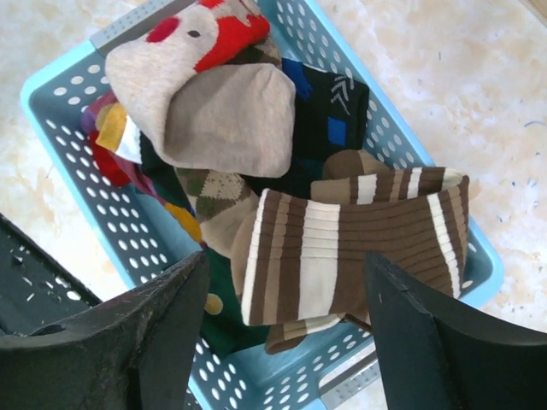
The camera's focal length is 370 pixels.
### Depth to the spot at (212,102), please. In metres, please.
0.239 m

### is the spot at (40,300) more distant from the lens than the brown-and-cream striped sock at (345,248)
yep

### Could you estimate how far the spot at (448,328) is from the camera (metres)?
0.070 m

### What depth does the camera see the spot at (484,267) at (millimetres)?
231 mm

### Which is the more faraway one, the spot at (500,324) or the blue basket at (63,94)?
the blue basket at (63,94)

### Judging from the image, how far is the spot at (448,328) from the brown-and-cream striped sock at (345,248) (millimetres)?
157 mm

